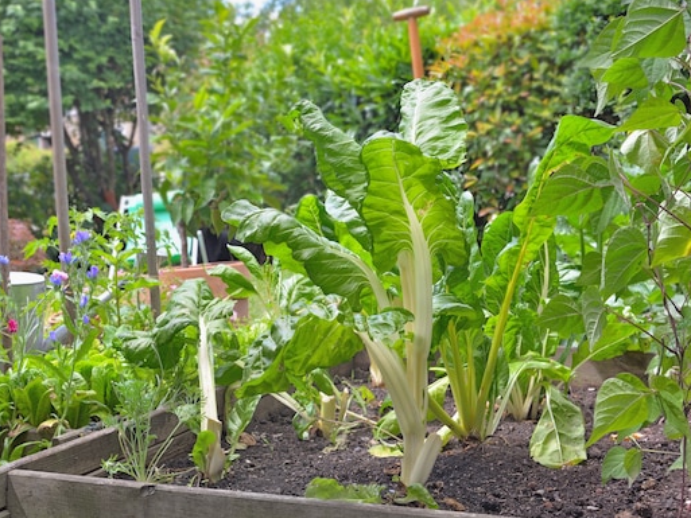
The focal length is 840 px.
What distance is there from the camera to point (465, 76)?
4672 millimetres

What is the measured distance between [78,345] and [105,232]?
17.2 inches

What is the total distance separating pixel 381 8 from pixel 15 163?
198 inches

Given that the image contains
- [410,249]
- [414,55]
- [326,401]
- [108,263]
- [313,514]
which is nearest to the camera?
[313,514]

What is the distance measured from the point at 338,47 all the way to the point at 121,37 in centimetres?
512

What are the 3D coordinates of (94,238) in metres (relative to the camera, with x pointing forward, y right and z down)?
(2.34, -0.70, -0.06)

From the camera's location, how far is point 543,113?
4303 millimetres

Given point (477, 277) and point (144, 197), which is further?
point (144, 197)

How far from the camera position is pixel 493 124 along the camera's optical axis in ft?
14.7

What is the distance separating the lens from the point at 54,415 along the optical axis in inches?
73.2

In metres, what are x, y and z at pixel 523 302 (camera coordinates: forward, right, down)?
(2.02, 0.42, 0.10)

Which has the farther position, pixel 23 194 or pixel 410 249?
pixel 23 194

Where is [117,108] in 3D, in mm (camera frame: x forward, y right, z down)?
(10542, -2859, -1894)

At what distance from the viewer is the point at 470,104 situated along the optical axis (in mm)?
4621

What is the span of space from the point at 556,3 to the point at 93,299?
3.33 m

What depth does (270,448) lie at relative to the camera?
195 cm

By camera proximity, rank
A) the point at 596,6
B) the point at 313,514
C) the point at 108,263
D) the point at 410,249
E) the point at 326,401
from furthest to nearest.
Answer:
the point at 596,6, the point at 108,263, the point at 326,401, the point at 410,249, the point at 313,514

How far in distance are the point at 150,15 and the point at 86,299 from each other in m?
9.54

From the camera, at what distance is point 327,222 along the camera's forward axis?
5.98 ft

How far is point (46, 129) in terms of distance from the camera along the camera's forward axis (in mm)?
10174

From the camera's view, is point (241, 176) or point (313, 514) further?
point (241, 176)

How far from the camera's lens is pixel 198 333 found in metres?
1.86

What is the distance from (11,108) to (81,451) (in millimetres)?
8990
